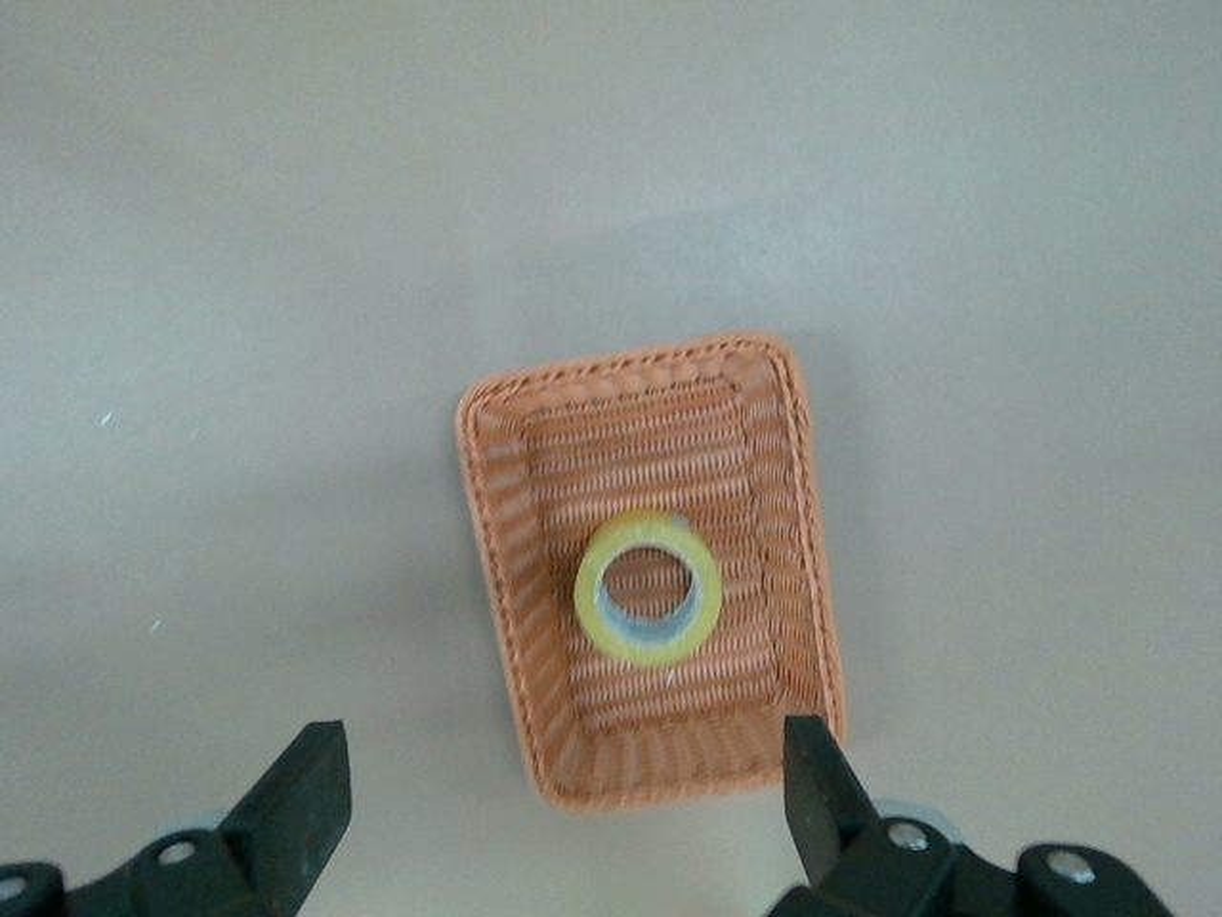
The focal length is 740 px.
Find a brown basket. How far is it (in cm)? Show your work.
Location: (694, 428)
Edges: (621, 354), (696, 795)
Apparent size = √((696 − 621)² + (795 − 354)²) = 447 px
Real size ≈ 32.9 cm
Depth = focal length × real size ÷ apparent size = 740 × 32.9 ÷ 447 = 54.5 cm
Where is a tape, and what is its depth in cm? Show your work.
Location: (642, 640)
Edges: (648, 511), (648, 665)
Apparent size = 665 − 511 = 154 px
Real size ≈ 11.9 cm
Depth = focal length × real size ÷ apparent size = 740 × 11.9 ÷ 154 = 57.2 cm
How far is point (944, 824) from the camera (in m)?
0.620
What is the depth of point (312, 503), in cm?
58.8
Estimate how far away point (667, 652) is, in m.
0.564
